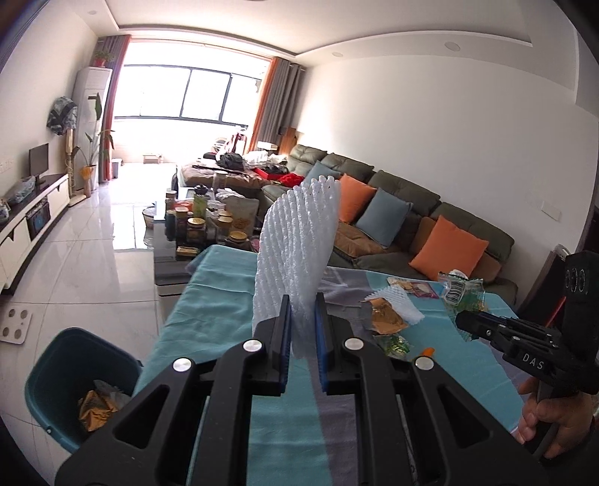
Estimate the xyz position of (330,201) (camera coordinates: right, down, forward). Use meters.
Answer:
(0.018, -0.025, 0.138)

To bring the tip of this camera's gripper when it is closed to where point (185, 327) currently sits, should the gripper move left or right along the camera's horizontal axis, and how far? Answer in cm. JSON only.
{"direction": "left", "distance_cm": 15.4}

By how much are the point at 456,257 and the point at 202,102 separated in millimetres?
4894

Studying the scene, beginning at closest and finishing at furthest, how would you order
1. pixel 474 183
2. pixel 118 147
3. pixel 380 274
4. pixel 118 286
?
pixel 380 274
pixel 118 286
pixel 474 183
pixel 118 147

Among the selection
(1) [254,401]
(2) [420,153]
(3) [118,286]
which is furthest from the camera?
(2) [420,153]

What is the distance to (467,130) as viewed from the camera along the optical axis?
1406 mm

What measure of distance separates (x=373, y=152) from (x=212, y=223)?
1961 mm

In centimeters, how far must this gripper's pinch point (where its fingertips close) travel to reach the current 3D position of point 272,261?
2.9

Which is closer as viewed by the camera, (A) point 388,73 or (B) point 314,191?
(B) point 314,191

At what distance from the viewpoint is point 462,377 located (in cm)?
27.9

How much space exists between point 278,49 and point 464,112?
9.456ft

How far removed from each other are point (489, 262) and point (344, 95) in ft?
8.709

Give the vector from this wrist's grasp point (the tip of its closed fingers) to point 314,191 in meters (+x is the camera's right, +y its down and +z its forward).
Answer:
(0.009, -0.068, 0.014)

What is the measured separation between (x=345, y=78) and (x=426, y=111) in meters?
1.452

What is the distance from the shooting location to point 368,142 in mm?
2341

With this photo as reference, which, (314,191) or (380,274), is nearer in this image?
(314,191)

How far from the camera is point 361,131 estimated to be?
2.428m

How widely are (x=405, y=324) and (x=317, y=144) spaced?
316.0 centimetres

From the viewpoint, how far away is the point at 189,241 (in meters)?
1.008

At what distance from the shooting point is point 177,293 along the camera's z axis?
778mm

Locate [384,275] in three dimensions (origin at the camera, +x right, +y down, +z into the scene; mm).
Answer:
(207, 82, 541)

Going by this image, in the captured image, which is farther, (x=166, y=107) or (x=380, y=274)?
(x=166, y=107)

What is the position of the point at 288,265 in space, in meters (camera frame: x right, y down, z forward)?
(-0.007, 0.013, 0.124)

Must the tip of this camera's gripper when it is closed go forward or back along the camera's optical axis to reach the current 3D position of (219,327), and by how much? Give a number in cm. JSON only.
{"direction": "forward", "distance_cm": 15.7}

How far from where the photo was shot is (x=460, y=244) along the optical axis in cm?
121.8

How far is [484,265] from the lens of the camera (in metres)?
1.151

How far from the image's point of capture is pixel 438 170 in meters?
1.688
